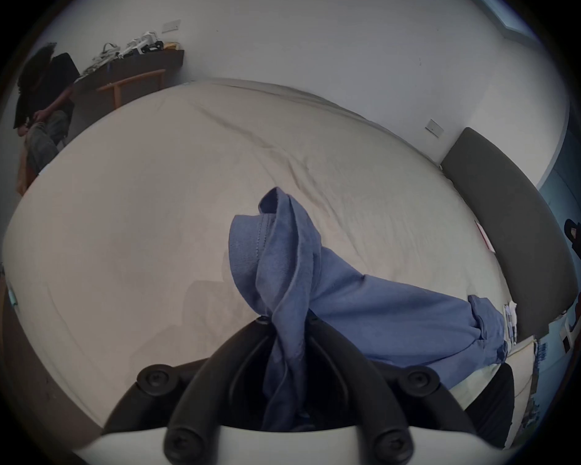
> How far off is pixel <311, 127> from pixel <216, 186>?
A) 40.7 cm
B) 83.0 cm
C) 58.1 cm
A) 40.7 cm
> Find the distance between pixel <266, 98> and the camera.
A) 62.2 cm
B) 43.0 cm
A) 62.2 cm
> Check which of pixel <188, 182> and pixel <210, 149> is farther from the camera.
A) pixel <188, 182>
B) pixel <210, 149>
B) pixel <210, 149>
